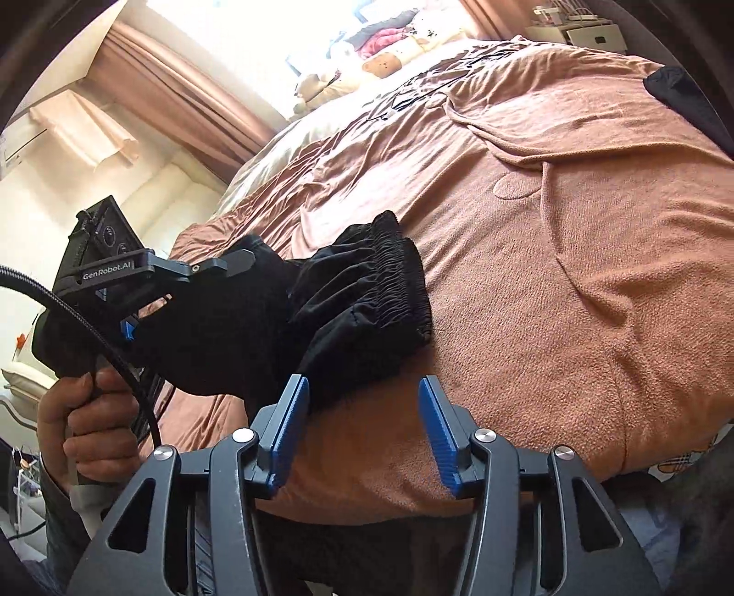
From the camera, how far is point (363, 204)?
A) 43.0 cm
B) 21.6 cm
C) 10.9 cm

A)

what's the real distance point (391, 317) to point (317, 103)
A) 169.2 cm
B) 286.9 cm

A)

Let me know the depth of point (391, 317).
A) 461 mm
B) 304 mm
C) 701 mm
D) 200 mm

D)

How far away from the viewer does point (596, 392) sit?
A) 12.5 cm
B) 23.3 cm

A)

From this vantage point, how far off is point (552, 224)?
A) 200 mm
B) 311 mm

A)

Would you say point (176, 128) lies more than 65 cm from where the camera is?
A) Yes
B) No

A)

